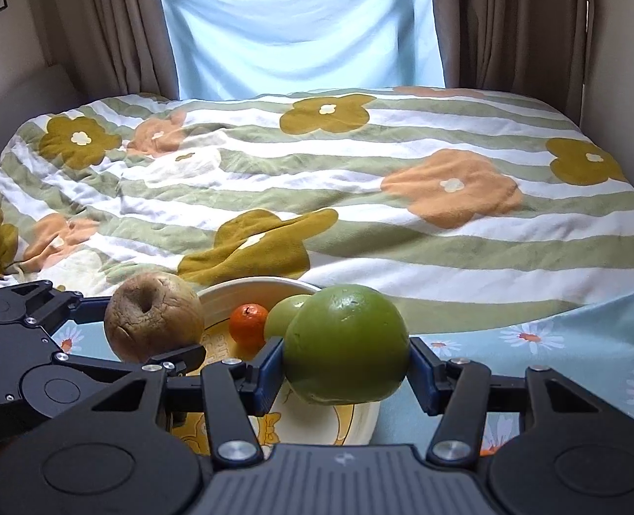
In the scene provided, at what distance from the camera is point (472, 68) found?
113.3 cm

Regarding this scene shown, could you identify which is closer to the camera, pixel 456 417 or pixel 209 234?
pixel 456 417

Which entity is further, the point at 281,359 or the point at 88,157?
the point at 88,157

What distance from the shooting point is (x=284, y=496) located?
4.7 centimetres

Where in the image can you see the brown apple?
[154, 317]

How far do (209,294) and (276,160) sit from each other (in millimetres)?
622

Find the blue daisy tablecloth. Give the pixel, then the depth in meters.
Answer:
(599, 344), 0.243 meters

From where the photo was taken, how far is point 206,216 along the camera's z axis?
0.770m

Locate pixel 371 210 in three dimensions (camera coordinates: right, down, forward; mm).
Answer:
(99, -86, 662)

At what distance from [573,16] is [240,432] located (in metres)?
1.409

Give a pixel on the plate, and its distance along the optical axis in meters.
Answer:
(251, 295), 0.308 meters

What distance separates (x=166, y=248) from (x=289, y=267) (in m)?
0.294

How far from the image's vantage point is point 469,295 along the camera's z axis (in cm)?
51.5

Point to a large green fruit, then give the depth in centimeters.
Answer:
[346, 351], 11.4 centimeters

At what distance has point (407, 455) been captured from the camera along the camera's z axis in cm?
5.5

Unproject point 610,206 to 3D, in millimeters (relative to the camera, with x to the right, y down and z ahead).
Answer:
(575, -102, 545)

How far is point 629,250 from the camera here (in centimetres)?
46.2

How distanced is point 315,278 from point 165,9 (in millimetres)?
1405

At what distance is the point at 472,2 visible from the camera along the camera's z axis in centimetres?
93.5

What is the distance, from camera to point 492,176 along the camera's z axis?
0.693m

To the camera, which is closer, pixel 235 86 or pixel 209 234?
pixel 209 234
